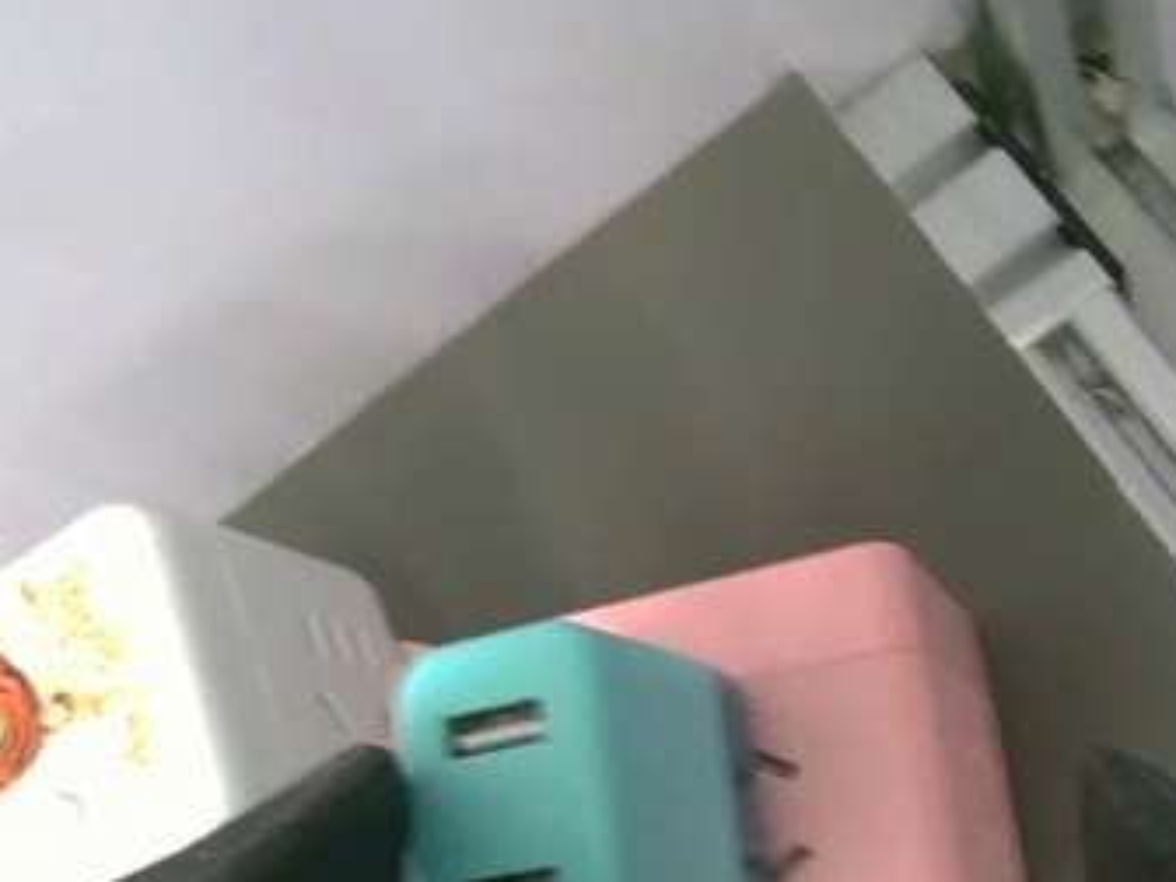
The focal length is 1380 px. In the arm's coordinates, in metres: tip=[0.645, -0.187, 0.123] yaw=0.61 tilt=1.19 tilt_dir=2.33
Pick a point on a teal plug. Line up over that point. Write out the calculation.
Teal plug: pixel (579, 771)
Spot straight below the gripper: (828, 814)
Error right in the picture ~ -0.014 m
Error up in the picture ~ 0.000 m
Picture right, in the arm's axes = (cos(yaw), sin(yaw)) = (cos(0.61), sin(0.61)) = (0.820, 0.573)
Picture up, in the arm's axes = (-sin(yaw), cos(yaw)) = (-0.573, 0.820)
Move = error right * picture right + error up * picture up = -0.014 * (0.820, 0.573) + 0.000 * (-0.573, 0.820) = (-0.011, -0.008) m
New position = tip + move = (0.645, -0.187) + (-0.011, -0.008) = (0.634, -0.195) m
Distance to move = sqrt((-0.011)**2 + (-0.008)**2) = 0.014 m
Lined up before the move (within 0.02 m)? 0.014 < 0.02, so yes
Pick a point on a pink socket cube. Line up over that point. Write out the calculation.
Pink socket cube: pixel (890, 834)
Spot straight below the gripper: (828, 814)
Error right in the picture ~ 0.008 m
Error up in the picture ~ -0.003 m
Picture right, in the arm's axes = (cos(yaw), sin(yaw)) = (cos(0.61), sin(0.61)) = (0.820, 0.573)
Picture up, in the arm's axes = (-sin(yaw), cos(yaw)) = (-0.573, 0.820)
Move = error right * picture right + error up * picture up = 0.008 * (0.820, 0.573) + (-0.003) * (-0.573, 0.820) = (0.008, 0.002) m
New position = tip + move = (0.645, -0.187) + (0.008, 0.002) = (0.653, -0.185) m
Distance to move = sqrt(0.008**2 + 0.002**2) = 0.008 m
Lined up before the move (within 0.02 m)? 0.008 < 0.02, so yes
